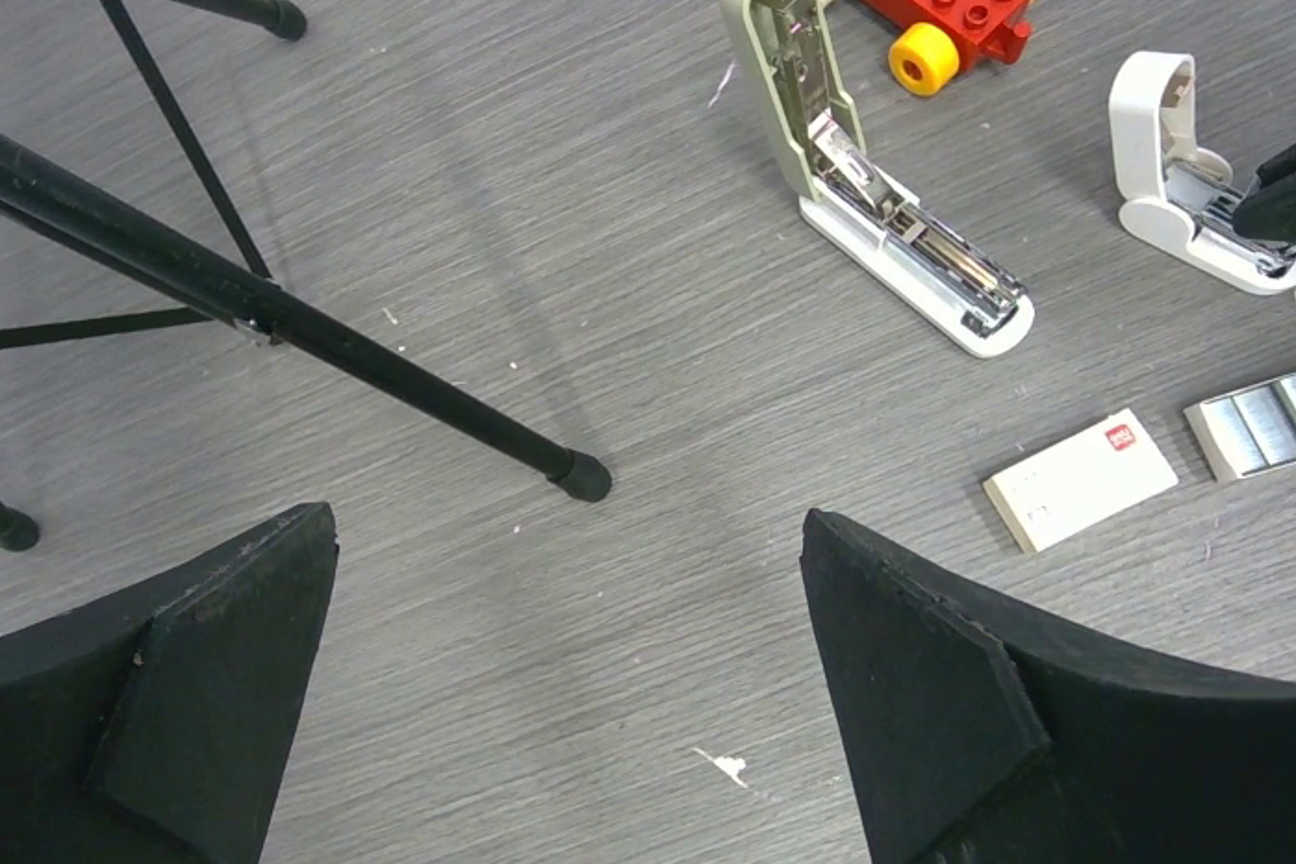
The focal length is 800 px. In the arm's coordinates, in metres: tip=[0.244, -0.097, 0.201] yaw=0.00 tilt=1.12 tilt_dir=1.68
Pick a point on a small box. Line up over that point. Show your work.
Small box: at (1080, 482)
Going straight down, the gripper lands at: (672, 572)
Error right in the picture ≈ 0.149 m
Error up in the picture ≈ 0.029 m
Picture right, in the arm's axes = (cos(yaw), sin(yaw)) = (cos(0.00), sin(0.00)) = (1.000, 0.000)
Picture up, in the arm's axes = (-sin(yaw), cos(yaw)) = (0.000, 1.000)
Move = error right × picture right + error up × picture up = 0.149 × (1.000, 0.000) + 0.029 × (0.000, 1.000) = (0.149, 0.029) m
Goal = tip + move = (0.244, -0.097) + (0.149, 0.029) = (0.393, -0.068) m
Length of the move = √(0.149² + 0.029²) = 0.152 m
Lined up before moving (within 0.02 m)? 0.152 ≥ 0.02, so no
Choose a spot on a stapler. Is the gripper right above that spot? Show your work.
Stapler: at (1172, 173)
Going straight down, the gripper lands at: (672, 572)
Error right in the picture ≈ 0.193 m
Error up in the picture ≈ 0.142 m
Picture right, in the arm's axes = (cos(yaw), sin(yaw)) = (cos(0.00), sin(0.00)) = (1.000, 0.000)
Picture up, in the arm's axes = (-sin(yaw), cos(yaw)) = (0.000, 1.000)
Move = error right × picture right + error up × picture up = 0.193 × (1.000, 0.000) + 0.142 × (0.000, 1.000) = (0.193, 0.142) m
Goal = tip + move = (0.244, -0.097) + (0.193, 0.142) = (0.437, 0.045) m
Length of the move = √(0.193² + 0.142²) = 0.240 m
Lined up (within 0.02 m)? 0.240 ≥ 0.02, so no
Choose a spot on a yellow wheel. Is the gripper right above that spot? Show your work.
Yellow wheel: at (922, 56)
Going straight down, the gripper lands at: (672, 572)
Error right in the picture ≈ 0.110 m
Error up in the picture ≈ 0.202 m
Picture right, in the arm's axes = (cos(yaw), sin(yaw)) = (cos(0.00), sin(0.00)) = (1.000, 0.000)
Picture up, in the arm's axes = (-sin(yaw), cos(yaw)) = (0.000, 1.000)
Move = error right × picture right + error up × picture up = 0.110 × (1.000, 0.000) + 0.202 × (0.000, 1.000) = (0.110, 0.202) m
Goal = tip + move = (0.244, -0.097) + (0.110, 0.202) = (0.354, 0.105) m
Length of the move = √(0.110² + 0.202²) = 0.230 m
Lined up (within 0.02 m)? 0.230 ≥ 0.02, so no
